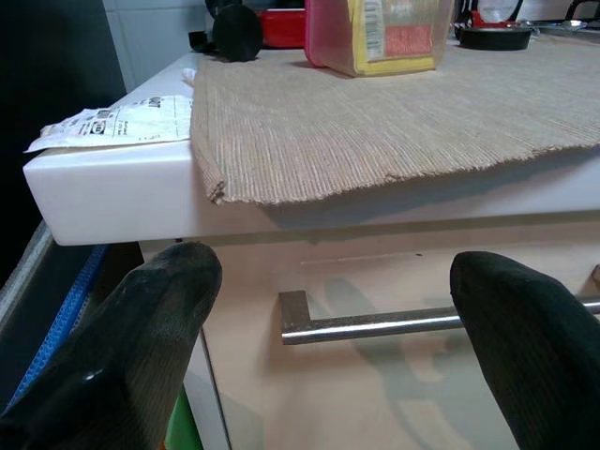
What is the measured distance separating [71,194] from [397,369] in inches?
8.34

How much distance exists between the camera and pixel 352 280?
0.202 m

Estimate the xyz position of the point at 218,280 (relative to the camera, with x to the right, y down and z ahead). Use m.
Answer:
(-0.023, 0.015, 0.104)

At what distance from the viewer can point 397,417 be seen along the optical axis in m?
0.278

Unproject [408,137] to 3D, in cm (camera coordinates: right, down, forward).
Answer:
(4.4, -3.6, 15.6)

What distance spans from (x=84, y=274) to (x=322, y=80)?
0.631 ft

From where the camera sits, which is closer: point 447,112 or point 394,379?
point 447,112

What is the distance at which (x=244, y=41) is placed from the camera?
34.6 cm

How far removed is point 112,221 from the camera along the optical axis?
0.511ft

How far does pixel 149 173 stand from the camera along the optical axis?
5.81 inches

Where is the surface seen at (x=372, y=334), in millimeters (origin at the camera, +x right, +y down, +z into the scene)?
(34, 53, 184)

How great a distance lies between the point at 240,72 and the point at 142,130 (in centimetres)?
14.8

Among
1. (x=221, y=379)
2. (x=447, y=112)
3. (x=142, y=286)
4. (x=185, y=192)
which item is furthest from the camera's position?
(x=221, y=379)

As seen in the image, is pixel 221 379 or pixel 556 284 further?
pixel 221 379

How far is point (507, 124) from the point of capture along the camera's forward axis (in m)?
0.168

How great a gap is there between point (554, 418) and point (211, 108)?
7.06 inches

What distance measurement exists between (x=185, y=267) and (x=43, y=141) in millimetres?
118

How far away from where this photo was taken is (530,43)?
447 millimetres

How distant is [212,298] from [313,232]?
87 millimetres

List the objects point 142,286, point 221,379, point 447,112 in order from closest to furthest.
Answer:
point 142,286, point 447,112, point 221,379

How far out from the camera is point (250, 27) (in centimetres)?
34.6

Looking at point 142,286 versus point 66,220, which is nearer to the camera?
point 142,286

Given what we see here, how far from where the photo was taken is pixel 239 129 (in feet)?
0.532
